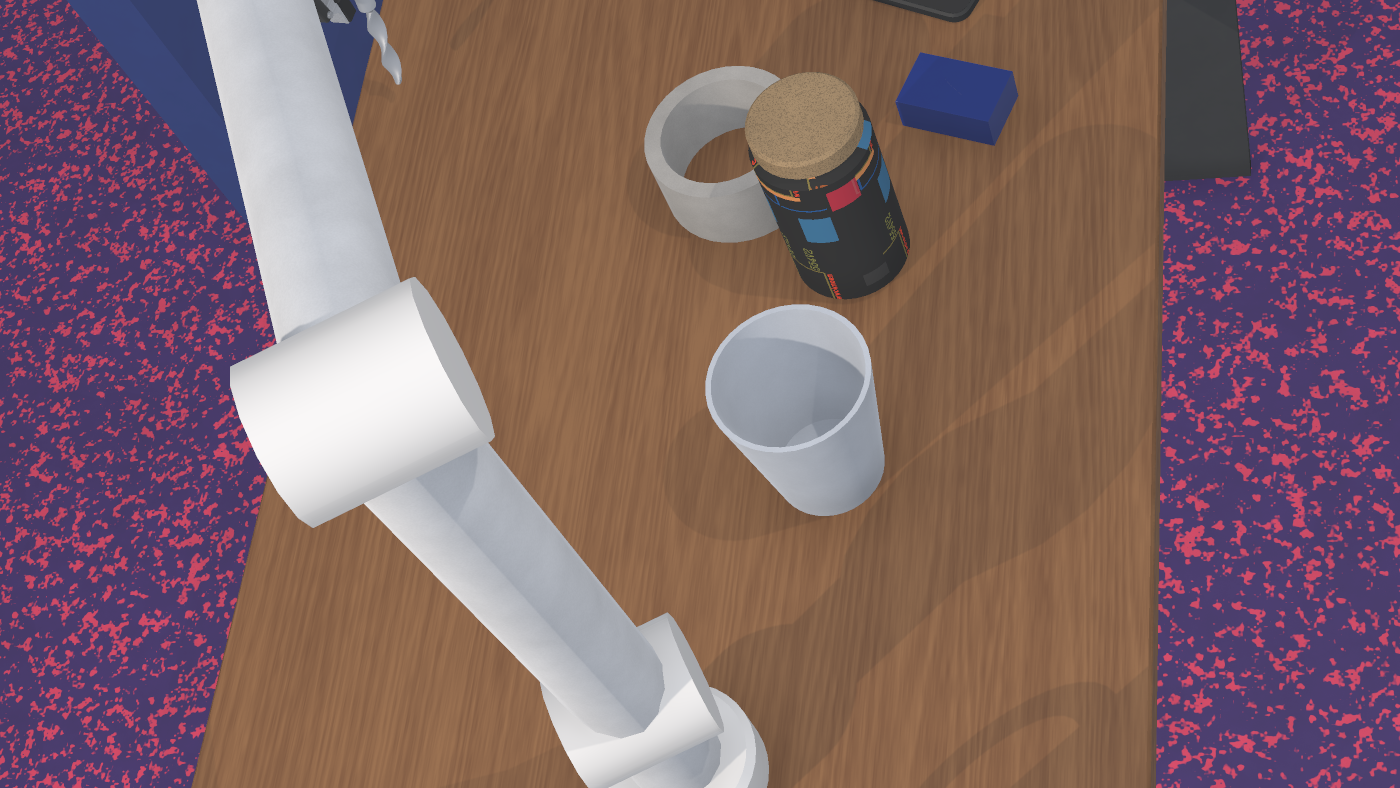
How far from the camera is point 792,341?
112.1cm

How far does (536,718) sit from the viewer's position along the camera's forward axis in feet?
3.724

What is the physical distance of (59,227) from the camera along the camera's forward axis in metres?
2.681

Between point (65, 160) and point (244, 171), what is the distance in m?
2.069

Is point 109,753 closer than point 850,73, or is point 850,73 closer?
point 850,73

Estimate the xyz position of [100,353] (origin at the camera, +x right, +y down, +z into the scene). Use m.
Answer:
(-0.735, -0.050, 2.555)

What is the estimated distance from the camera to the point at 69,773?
7.431 ft

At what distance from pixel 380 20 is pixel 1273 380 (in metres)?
1.120

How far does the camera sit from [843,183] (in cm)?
111.8

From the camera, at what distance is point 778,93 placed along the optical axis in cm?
112.9

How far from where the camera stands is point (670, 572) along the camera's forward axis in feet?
3.796

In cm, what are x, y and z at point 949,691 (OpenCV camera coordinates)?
(12.9, 15.4, 107.7)

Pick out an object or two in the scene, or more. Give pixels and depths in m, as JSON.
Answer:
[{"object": "block", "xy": [957, 98], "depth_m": 1.234}]

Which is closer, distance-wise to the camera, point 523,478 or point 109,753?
point 523,478

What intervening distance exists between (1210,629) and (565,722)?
1.159 m

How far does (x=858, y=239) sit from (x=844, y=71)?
181 millimetres

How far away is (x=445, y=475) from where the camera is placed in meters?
0.731

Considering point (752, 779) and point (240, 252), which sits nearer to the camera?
point (752, 779)
